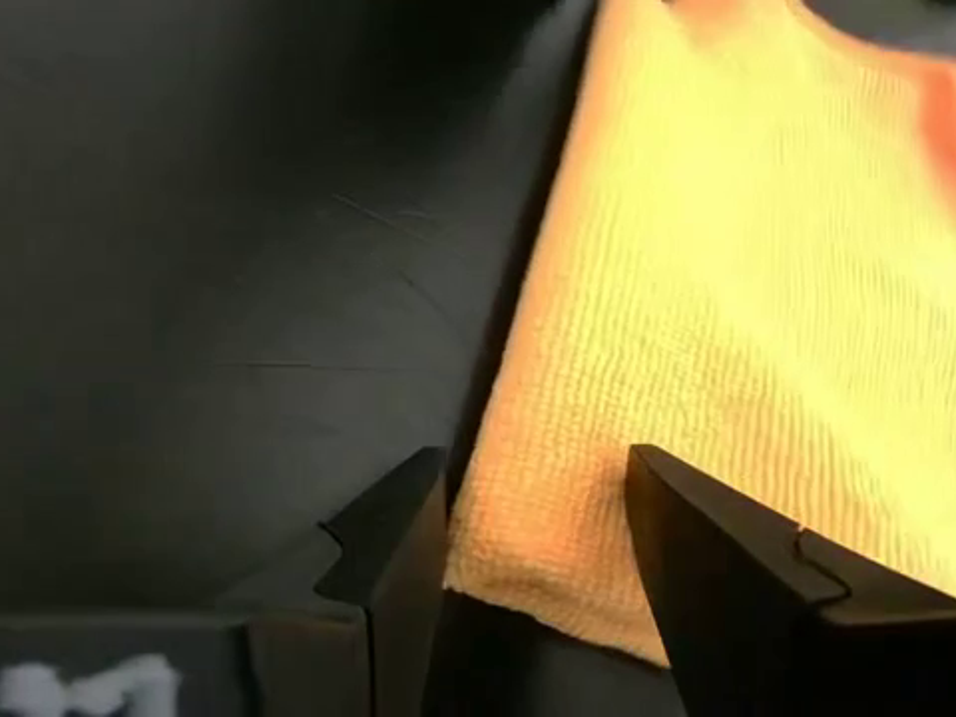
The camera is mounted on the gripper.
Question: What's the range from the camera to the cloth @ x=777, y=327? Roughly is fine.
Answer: 145 millimeters

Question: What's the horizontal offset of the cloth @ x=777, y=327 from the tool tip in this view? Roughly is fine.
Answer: right by 58 millimeters

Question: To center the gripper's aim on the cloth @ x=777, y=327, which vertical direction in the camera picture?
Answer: up

